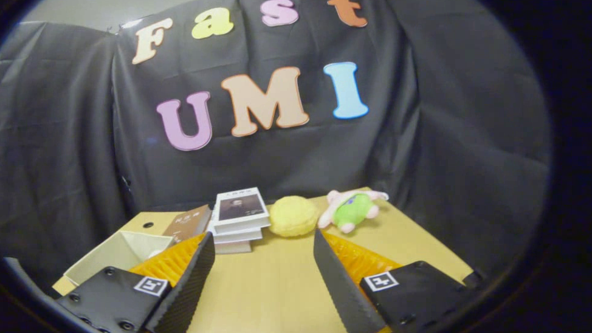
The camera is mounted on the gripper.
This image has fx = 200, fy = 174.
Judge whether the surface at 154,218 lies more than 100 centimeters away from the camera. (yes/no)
No.
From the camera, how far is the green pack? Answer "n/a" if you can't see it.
n/a
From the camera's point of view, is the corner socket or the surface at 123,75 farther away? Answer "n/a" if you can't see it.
n/a
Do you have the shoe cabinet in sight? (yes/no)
No.
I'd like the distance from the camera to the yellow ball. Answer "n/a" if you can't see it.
It's roughly 57.8 centimeters from the lens.
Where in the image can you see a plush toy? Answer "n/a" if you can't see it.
352,209
